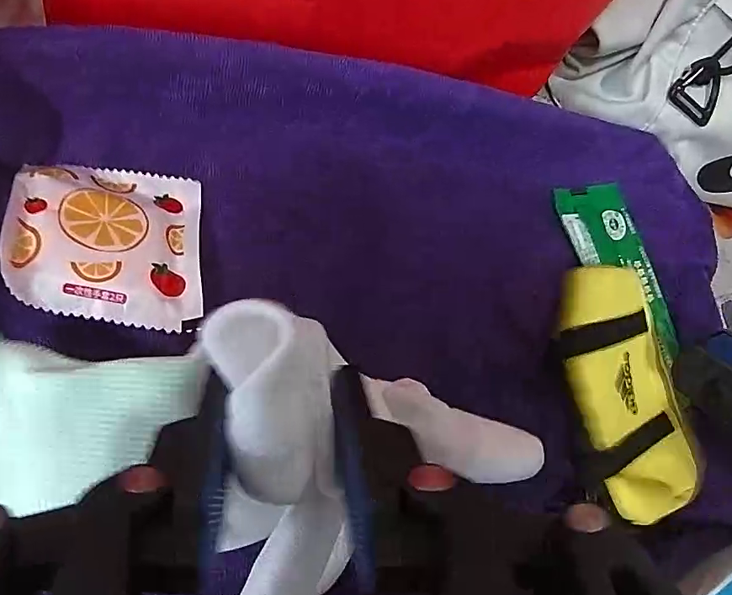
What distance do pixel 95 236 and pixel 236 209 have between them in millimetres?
51

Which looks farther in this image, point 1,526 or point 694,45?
point 694,45

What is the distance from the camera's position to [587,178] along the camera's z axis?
24.8 centimetres

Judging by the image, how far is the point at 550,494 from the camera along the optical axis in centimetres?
18.1

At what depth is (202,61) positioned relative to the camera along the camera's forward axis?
0.157 meters

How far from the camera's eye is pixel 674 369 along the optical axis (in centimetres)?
17.6

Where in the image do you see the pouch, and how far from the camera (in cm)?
(624,398), 18.8 cm

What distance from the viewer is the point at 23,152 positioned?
13.7 centimetres

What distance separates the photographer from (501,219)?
22.1 cm

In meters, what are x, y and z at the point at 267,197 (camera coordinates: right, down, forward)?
(-0.034, -0.035, 0.179)

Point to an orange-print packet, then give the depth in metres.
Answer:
(103, 247), 0.137 metres

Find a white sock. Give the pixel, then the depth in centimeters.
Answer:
(283, 423), 10.5 centimeters

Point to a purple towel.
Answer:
(334,171)

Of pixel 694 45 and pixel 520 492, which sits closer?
pixel 520 492

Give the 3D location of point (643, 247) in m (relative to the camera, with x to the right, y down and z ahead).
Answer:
(0.150, -0.023, 0.249)

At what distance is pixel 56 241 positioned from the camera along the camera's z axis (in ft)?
0.422

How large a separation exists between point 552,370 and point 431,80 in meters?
0.125

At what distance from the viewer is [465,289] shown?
20.1 centimetres

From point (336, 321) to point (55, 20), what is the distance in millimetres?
152

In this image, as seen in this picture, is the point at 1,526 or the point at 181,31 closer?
the point at 1,526
